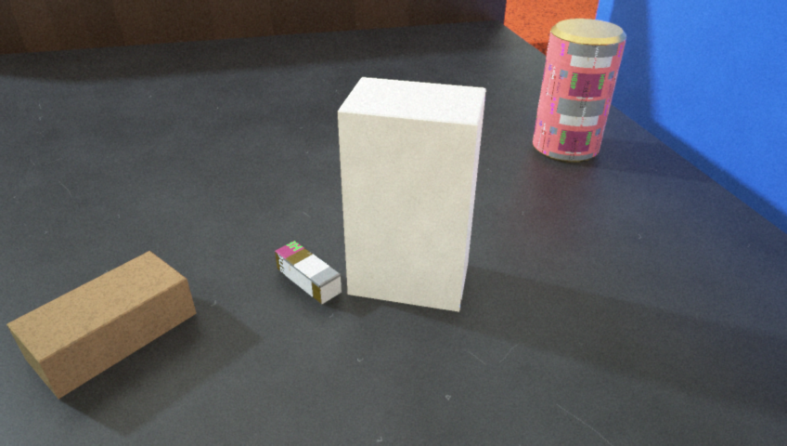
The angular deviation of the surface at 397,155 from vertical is 0°.
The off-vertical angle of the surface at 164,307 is 0°.
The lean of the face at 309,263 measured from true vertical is 90°.
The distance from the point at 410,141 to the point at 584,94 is 26 cm.
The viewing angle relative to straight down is 55°.
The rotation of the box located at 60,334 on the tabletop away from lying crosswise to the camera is 49°.
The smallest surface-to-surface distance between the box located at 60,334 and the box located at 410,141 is 10 cm.
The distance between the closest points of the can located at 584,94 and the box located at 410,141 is 19 cm.
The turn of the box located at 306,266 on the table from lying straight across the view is 46°.
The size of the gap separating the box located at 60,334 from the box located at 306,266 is 7 cm.
